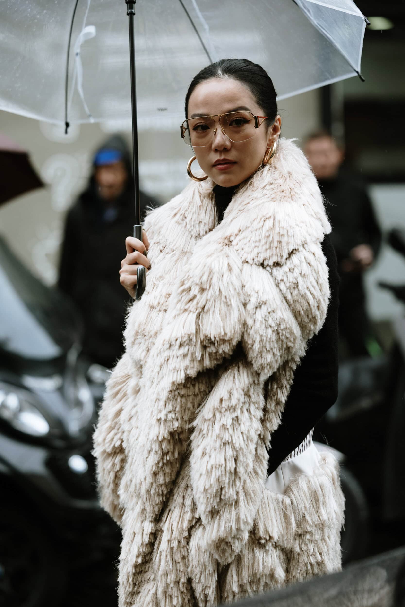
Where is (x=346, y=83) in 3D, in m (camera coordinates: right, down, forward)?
(1.46, -2.23, 7.01)

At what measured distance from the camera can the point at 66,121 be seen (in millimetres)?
2492

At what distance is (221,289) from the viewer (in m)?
1.58

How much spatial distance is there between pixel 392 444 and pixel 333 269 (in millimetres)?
2313

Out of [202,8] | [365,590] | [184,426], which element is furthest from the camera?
[202,8]

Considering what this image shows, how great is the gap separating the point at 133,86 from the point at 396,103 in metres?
5.83

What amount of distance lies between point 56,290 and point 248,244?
117 inches

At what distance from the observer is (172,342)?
63.4 inches

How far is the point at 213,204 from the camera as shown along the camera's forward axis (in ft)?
6.19

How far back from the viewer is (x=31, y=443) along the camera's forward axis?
3225 millimetres

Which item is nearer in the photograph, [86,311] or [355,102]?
[86,311]

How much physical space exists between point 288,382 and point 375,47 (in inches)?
245

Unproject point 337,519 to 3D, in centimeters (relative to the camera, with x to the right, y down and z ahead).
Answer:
(35, 56, 180)

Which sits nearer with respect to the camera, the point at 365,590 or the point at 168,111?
the point at 365,590

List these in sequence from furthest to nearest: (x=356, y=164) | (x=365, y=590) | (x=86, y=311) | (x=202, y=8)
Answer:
1. (x=356, y=164)
2. (x=86, y=311)
3. (x=202, y=8)
4. (x=365, y=590)

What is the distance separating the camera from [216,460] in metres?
1.55

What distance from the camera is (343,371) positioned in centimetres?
414

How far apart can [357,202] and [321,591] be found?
4024 mm

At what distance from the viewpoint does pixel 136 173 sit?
199cm

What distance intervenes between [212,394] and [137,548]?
0.43 metres

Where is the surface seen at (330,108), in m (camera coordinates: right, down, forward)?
(1.30, -1.98, 7.02)

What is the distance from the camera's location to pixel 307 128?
7.02 metres

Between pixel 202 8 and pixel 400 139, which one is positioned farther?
pixel 400 139
